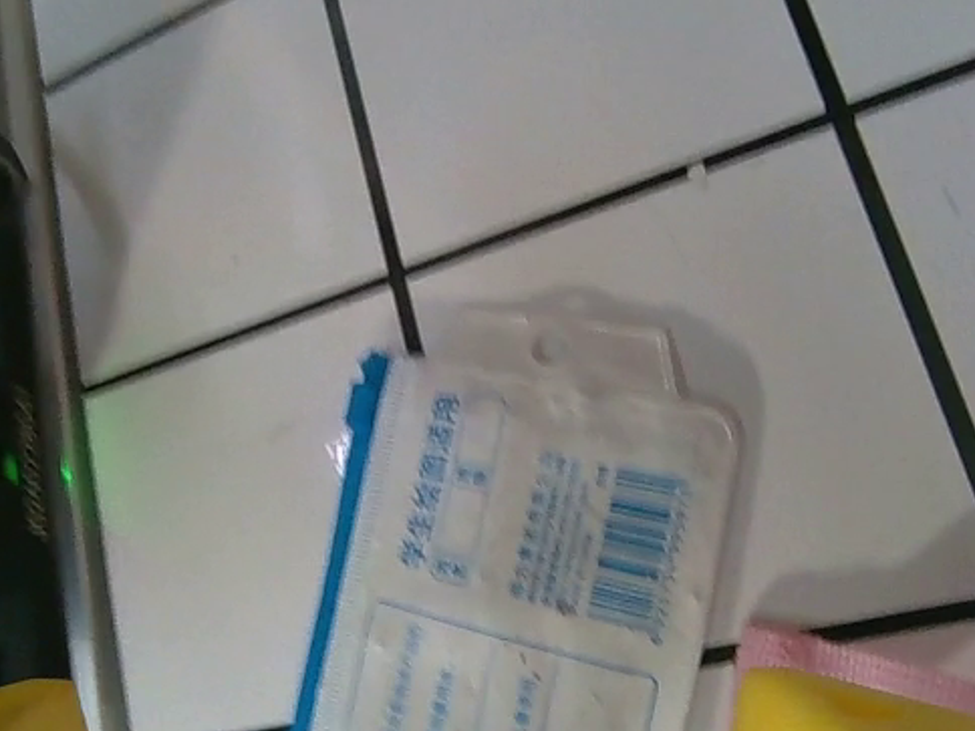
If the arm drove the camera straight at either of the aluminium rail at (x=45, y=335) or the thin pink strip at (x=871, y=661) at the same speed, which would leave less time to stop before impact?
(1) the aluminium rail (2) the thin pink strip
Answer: 2
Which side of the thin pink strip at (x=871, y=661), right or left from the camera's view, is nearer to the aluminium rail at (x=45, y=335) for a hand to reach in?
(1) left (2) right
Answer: 1
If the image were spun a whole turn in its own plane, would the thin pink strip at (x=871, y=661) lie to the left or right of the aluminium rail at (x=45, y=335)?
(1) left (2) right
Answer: 2
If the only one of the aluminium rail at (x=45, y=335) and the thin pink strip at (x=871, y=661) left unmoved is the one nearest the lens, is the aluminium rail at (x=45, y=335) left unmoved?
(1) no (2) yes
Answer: 1
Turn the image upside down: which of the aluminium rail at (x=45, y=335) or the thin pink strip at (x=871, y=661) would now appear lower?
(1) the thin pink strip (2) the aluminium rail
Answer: 2
